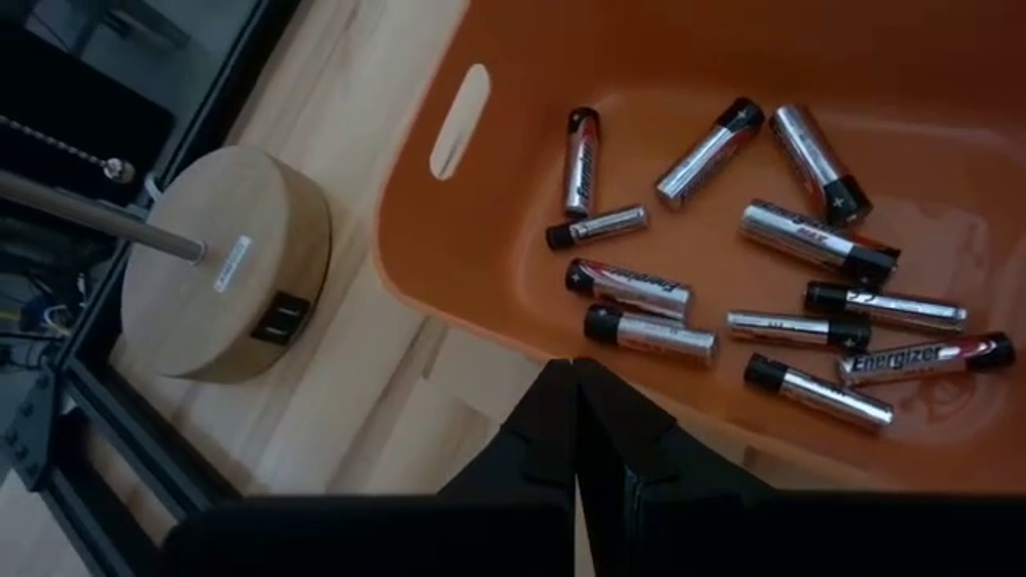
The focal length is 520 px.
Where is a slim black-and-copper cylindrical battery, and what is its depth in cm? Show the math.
Pixel: (582, 127)
Edges: (577, 219), (585, 108)
Size in pixels = √((585 - 577)² + (219 - 108)²) = 111 px
Actual size ≈ 5.1 cm
Depth = focal length × actual size / size in pixels = 520 × 5.1 / 111 = 23.9 cm
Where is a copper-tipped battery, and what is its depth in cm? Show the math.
Pixel: (739, 122)
Edges: (662, 200), (756, 106)
Size in pixels = √((756 - 662)² + (200 - 106)²) = 133 px
Actual size ≈ 5.0 cm
Depth = focal length × actual size / size in pixels = 520 × 5.0 / 133 = 19.5 cm
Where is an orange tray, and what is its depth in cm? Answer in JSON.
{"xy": [900, 69], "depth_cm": 17.1}
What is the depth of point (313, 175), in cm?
32.0
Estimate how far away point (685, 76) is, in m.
0.215
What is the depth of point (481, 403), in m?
0.229
